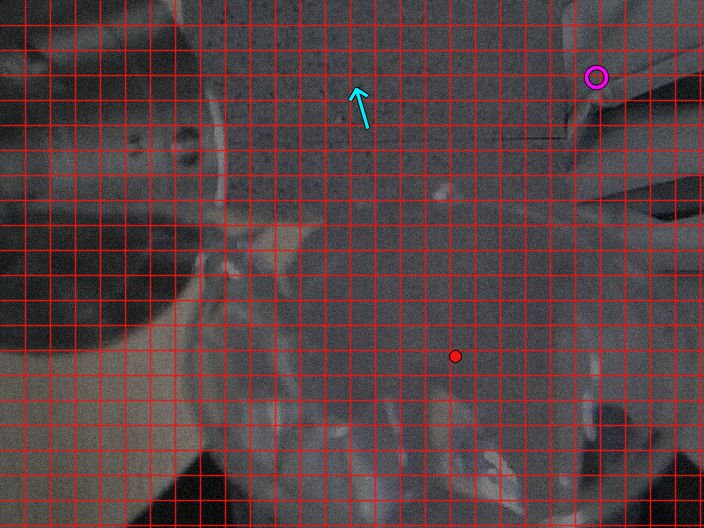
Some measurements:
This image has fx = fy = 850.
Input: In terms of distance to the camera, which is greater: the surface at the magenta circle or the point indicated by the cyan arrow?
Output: Farther: the surface at the magenta circle
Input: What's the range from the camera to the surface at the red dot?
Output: Roughly 11.7cm from the viewpoint.
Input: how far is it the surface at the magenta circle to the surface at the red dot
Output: Just about 44.2cm.
